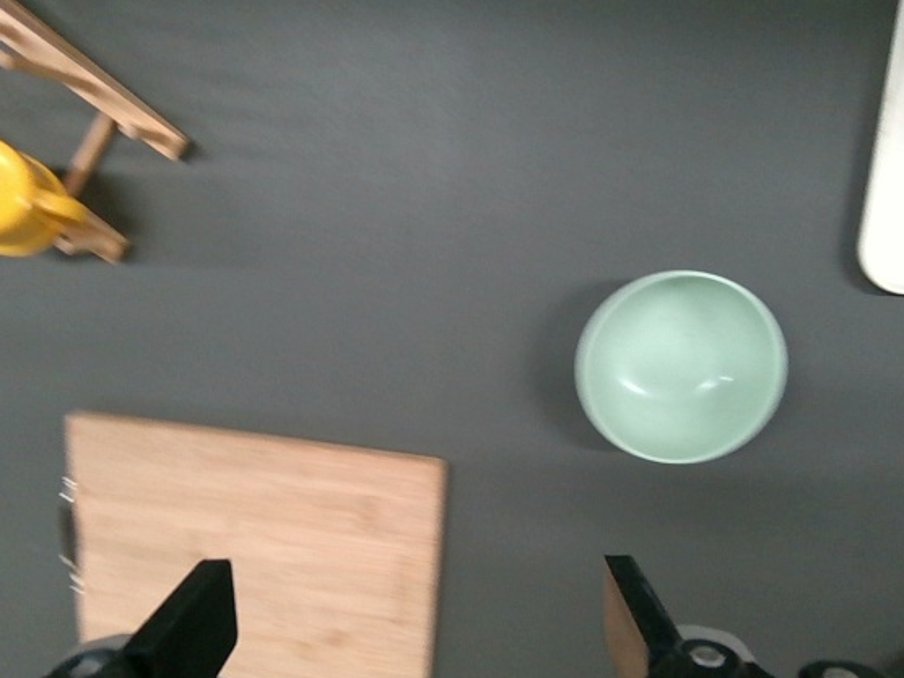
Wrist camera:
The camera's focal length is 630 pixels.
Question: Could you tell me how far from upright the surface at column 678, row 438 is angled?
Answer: 31°

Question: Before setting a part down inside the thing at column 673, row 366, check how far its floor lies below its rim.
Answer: 1.8 inches

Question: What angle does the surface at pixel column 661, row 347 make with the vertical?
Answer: 88°

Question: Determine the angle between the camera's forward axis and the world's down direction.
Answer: 13°

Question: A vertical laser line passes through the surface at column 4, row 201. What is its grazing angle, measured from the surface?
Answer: 64°

